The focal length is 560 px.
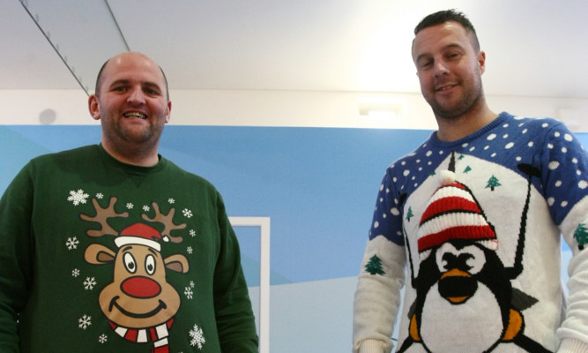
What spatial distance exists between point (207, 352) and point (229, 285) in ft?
0.86

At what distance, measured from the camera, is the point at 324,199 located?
3668 millimetres

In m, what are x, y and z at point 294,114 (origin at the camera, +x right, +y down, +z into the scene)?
(0.01, -0.44, 3.96)

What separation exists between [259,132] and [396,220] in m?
2.37

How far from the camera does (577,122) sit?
4129mm

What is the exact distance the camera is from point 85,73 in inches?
134

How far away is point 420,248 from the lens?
1.37 metres

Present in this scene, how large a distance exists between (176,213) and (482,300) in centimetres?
79

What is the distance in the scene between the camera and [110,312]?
4.17 feet

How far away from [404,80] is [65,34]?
2223mm

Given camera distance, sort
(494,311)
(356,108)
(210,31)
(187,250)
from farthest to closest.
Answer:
(356,108) → (210,31) → (187,250) → (494,311)

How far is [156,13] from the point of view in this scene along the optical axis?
3.24m

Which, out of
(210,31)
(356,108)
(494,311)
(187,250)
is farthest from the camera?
(356,108)

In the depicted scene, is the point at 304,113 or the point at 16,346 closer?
the point at 16,346

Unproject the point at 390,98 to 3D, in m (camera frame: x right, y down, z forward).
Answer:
(0.70, -0.57, 4.08)

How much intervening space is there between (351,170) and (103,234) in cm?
255

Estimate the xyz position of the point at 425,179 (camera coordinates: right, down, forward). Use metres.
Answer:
(0.34, 0.01, 1.47)

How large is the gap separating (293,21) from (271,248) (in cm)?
139

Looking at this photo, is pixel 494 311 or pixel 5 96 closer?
pixel 494 311

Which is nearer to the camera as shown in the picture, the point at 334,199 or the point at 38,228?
the point at 38,228

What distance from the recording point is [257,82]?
3.94 metres

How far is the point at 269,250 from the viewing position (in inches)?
138

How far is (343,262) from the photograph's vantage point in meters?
3.52
